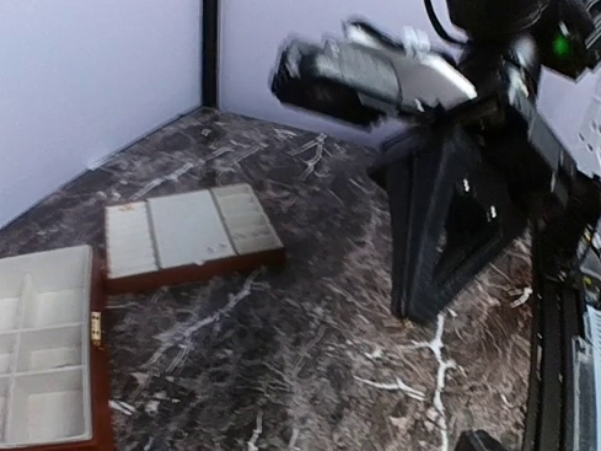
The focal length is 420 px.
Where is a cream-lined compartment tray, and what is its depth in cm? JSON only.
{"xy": [205, 234], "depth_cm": 50.4}
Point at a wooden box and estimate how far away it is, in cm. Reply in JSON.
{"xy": [16, 409], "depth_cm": 28.3}
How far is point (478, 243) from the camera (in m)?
0.193
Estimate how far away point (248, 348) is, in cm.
40.7
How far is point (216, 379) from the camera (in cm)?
37.4
